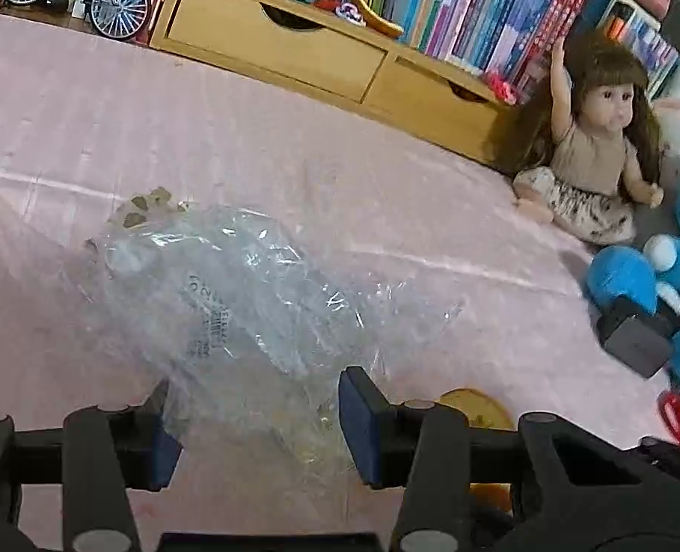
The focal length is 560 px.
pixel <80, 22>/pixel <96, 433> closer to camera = pixel <96, 433>
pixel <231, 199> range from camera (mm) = 343
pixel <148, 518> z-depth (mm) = 168
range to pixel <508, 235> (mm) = 525
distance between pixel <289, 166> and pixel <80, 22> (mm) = 285
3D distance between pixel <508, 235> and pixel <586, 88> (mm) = 222
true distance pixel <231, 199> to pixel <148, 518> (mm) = 218
